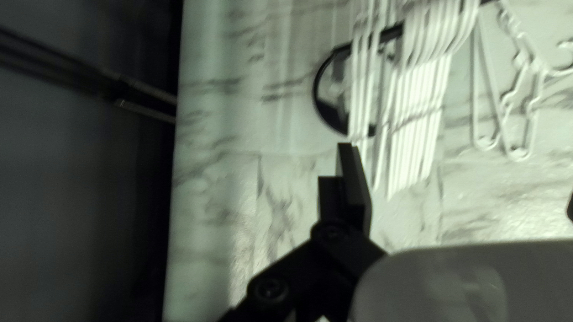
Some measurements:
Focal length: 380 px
1. Estimate the distance between the camera and point [221, 118]. (in inches)
I'd say 27.5 inches.
2. Estimate the distance between the camera and point [259, 215]. (in inches)
I'd say 26.5 inches.
3. Estimate the distance between the camera and point [187, 170]. (in inches)
I'd say 27.6 inches.
4. Estimate the distance between the camera and point [473, 179]. (in inches)
I'd say 24.2 inches.
5. Estimate the distance between the camera and point [292, 68]. (in inches)
I'd say 26.8 inches.
6. Estimate the distance between the camera and point [305, 149]. (in inches)
I'd say 26.3 inches.
